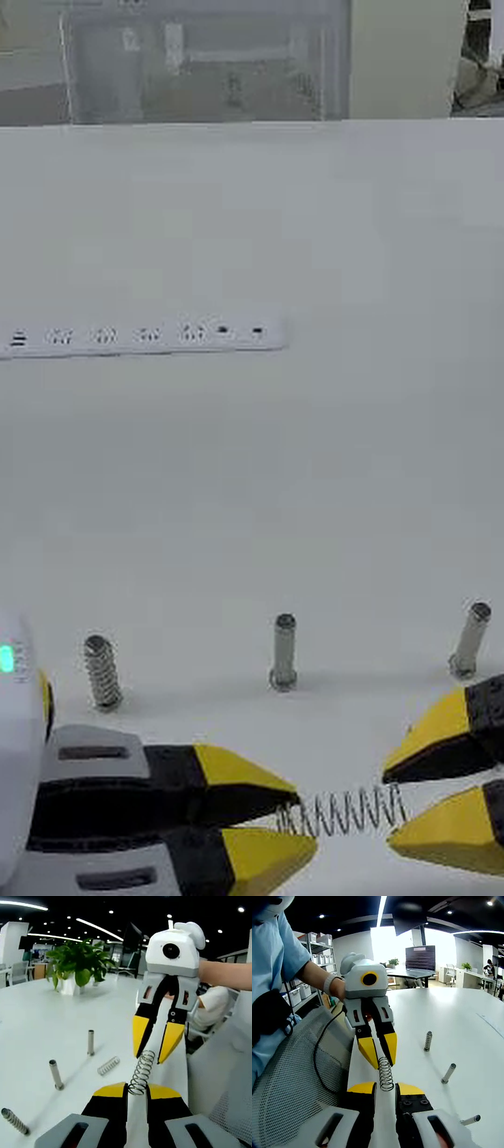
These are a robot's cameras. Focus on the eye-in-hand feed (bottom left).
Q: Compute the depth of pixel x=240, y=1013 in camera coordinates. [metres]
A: ~1.533 m
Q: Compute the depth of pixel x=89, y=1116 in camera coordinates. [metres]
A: ~0.062 m
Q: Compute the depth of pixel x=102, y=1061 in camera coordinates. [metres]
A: ~0.271 m
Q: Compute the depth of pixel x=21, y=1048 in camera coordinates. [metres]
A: ~0.244 m
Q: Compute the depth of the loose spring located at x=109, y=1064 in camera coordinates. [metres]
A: ~0.255 m
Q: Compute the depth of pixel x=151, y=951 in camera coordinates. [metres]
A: ~0.167 m
